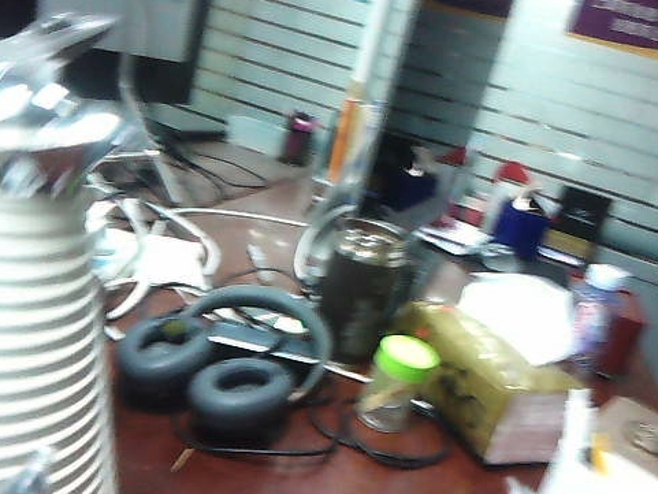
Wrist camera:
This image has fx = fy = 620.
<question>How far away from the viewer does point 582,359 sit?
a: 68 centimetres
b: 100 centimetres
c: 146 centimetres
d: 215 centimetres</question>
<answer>a</answer>
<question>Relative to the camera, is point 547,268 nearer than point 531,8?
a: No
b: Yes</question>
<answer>b</answer>
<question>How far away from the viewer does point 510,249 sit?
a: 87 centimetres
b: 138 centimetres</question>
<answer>b</answer>
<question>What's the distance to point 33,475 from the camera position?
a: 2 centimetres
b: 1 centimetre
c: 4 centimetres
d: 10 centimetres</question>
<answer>d</answer>
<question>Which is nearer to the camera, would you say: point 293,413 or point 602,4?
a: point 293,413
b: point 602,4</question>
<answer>a</answer>
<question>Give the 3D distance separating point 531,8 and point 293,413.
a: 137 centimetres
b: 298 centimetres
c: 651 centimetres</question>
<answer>a</answer>
